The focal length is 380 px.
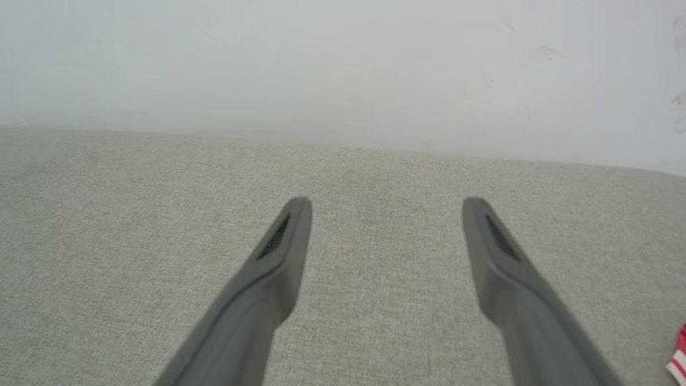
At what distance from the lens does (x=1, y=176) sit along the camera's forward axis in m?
0.385

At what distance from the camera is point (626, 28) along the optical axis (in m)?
0.428

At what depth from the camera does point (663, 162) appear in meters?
0.512

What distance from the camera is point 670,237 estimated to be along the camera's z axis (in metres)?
0.279

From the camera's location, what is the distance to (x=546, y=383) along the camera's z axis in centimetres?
6.1

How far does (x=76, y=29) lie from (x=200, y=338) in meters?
0.697

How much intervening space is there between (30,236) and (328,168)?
242 millimetres

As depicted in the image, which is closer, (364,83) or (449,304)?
(449,304)

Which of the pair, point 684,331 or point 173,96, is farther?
point 173,96

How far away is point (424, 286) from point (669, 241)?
0.211m

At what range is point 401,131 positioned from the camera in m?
0.578

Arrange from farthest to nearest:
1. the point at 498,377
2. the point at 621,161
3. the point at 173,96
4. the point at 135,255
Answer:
the point at 173,96 > the point at 621,161 > the point at 135,255 > the point at 498,377

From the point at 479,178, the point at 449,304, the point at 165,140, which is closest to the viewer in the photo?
the point at 449,304

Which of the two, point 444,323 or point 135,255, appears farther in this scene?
point 135,255

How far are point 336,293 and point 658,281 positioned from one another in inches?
8.88

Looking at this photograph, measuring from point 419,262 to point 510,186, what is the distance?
0.140 meters

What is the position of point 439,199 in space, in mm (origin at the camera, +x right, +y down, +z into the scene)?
(84, 6, 323)

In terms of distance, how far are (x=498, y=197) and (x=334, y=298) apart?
17.5cm

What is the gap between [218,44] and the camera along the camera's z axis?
1.824ft

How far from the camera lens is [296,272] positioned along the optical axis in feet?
0.290

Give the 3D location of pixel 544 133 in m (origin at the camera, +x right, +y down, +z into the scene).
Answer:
(0.296, -0.087, 0.530)

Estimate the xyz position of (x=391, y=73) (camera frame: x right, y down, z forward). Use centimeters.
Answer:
(6.9, -16.9, 52.8)

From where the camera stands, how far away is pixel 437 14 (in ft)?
1.544
